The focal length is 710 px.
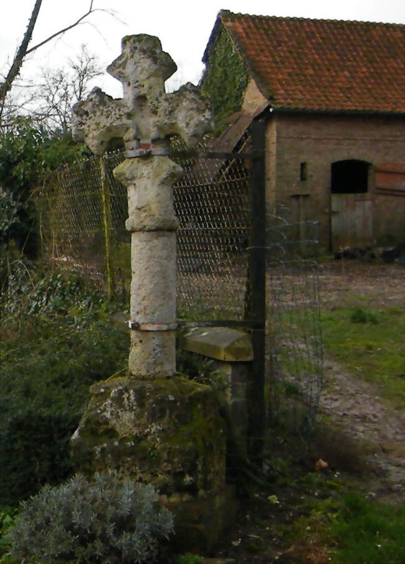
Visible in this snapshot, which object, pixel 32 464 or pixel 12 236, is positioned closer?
pixel 32 464

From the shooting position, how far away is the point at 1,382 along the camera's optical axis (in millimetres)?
4789

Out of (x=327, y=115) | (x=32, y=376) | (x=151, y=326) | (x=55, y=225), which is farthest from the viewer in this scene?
(x=327, y=115)

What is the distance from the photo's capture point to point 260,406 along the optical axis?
14.8ft

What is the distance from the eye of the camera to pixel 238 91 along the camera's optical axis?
1805 cm

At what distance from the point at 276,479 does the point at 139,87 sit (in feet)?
8.47

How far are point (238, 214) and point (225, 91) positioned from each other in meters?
14.8

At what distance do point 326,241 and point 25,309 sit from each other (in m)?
11.3

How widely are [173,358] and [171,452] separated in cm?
59

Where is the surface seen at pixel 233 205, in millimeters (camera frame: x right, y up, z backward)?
(204, 506, -4727)

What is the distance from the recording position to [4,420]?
4.09m

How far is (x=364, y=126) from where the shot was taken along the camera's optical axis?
17688mm

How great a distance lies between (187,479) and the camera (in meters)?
3.74

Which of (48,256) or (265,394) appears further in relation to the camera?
(48,256)

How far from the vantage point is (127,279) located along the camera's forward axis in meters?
6.51

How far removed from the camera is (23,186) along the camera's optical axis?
944 cm

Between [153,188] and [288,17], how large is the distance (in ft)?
54.3

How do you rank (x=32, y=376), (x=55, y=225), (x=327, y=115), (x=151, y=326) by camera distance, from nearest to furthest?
(x=151, y=326)
(x=32, y=376)
(x=55, y=225)
(x=327, y=115)

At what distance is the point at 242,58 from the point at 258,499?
14.9 metres

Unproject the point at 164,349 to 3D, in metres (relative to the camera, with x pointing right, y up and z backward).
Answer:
(-0.22, -0.39, -4.07)

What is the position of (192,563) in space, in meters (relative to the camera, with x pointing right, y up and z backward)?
(-0.05, -1.39, -3.52)

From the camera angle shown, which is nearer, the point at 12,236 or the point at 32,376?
the point at 32,376

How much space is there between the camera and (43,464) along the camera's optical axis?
4.01 metres
